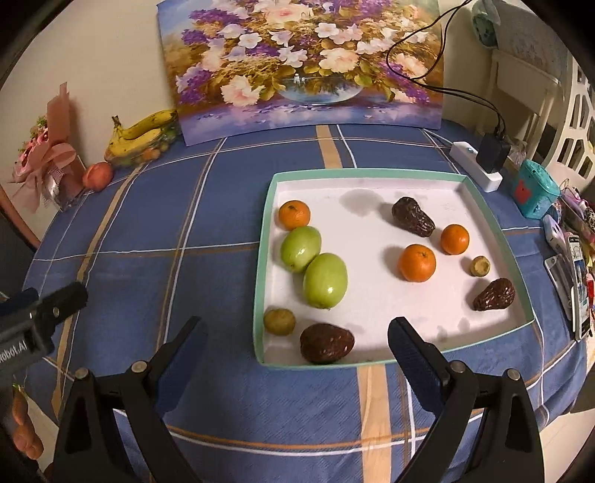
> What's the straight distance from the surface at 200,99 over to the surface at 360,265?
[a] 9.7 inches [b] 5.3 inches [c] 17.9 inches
[c]
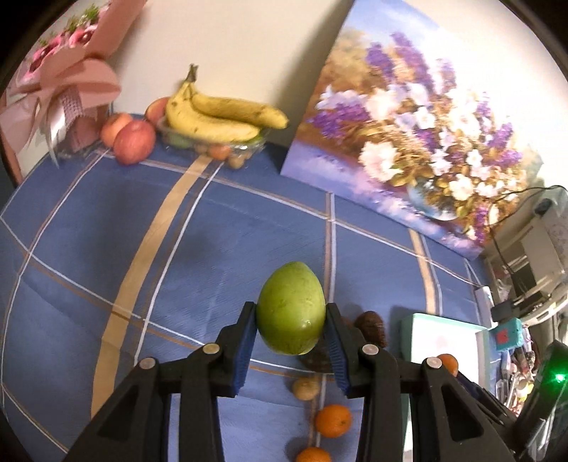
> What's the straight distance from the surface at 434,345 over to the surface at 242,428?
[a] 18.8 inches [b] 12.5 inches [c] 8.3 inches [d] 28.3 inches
[b]
